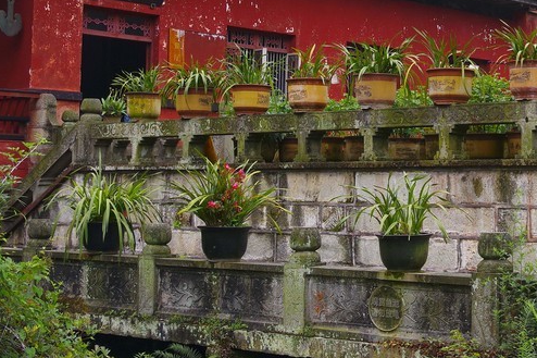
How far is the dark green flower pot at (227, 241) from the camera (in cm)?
808.6
